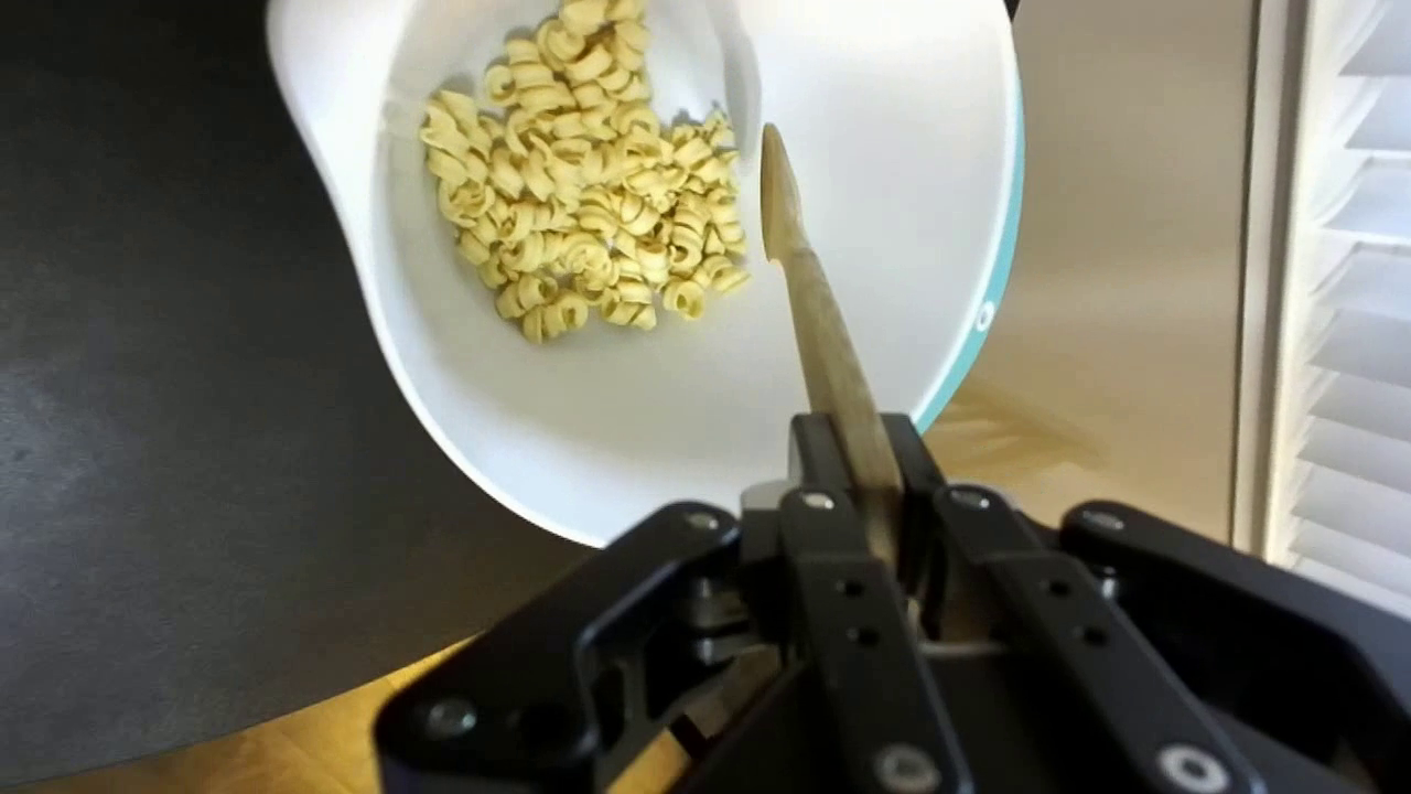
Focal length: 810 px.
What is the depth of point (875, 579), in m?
0.100
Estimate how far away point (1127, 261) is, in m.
0.829
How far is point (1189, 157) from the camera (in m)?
0.713
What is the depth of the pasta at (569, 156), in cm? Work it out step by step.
True size ~ 15.9 cm
Edges: (501, 61), (686, 319)
Size in pixels = sqrt((686 - 501)**2 + (319 - 61)**2) = 317 px
Distance = focal length * true size / size in pixels = 810 * 15.9 / 317 = 40.6 cm
